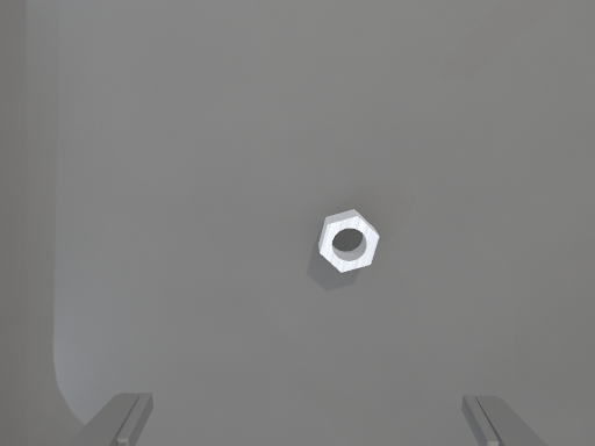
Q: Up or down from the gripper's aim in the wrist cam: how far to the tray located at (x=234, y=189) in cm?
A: 3.4 cm up.
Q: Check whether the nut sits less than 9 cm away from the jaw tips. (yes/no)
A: Yes.
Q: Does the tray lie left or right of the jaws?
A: Left.
